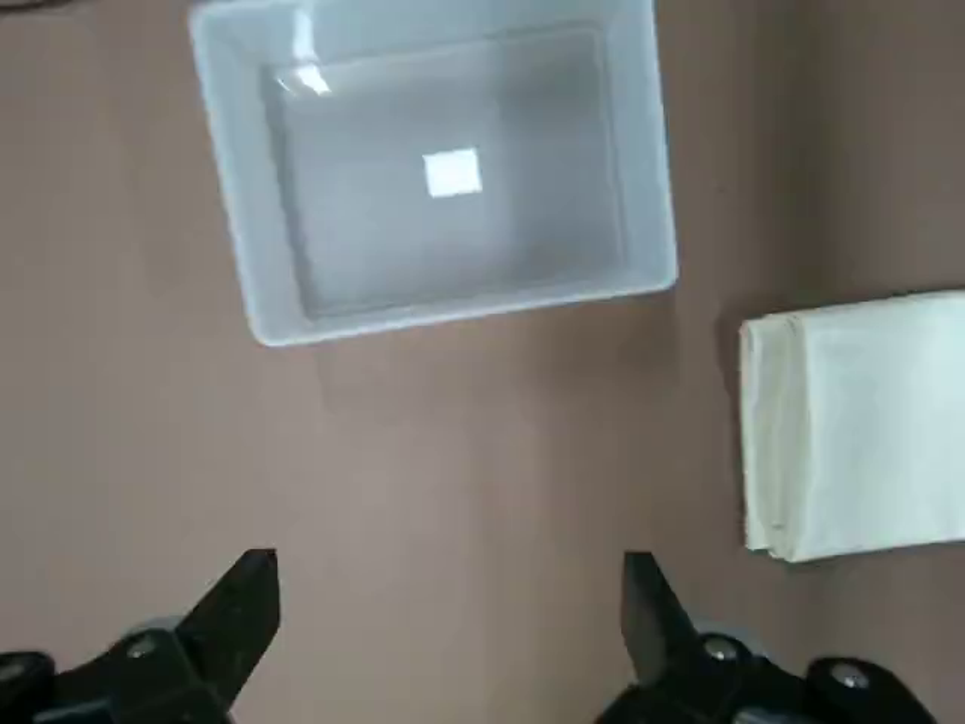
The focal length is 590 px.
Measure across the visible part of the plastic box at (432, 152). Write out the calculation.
Physical size ≈ 32.4 cm
Opposite edges: (221, 176), (663, 127)
Size in the image = √((663 − 221)² + (176 − 127)²) = 445 px
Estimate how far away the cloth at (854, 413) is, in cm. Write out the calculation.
Physical size ≈ 23.7 cm
Opposite edges: (852, 305), (857, 551)
Size in the image = √((857 − 852)² + (551 − 305)²) = 246 px
Distance from the camera = focal length × physical size ÷ size in the image = 590 × 23.7 ÷ 246 = 56.8 cm
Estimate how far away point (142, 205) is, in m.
0.521
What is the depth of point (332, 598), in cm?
57.8
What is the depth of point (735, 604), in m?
0.584
